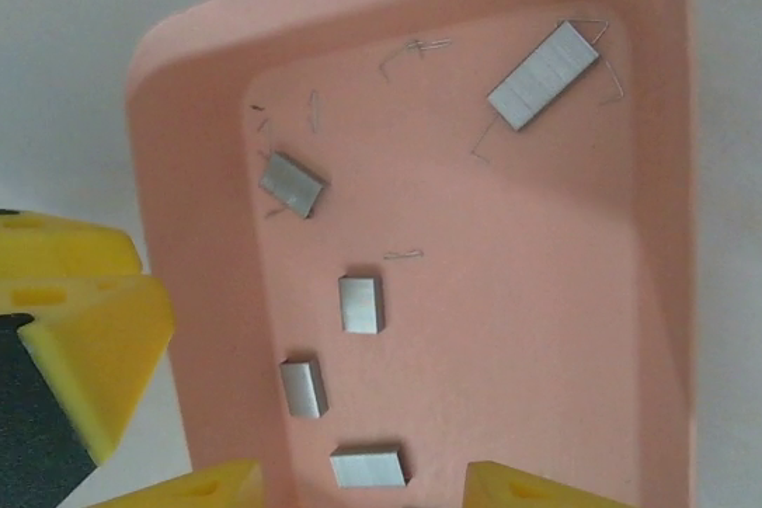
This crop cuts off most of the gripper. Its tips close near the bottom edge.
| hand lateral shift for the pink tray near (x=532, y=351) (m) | right by 0.049 |
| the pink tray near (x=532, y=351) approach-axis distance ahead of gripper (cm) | 6.6 |
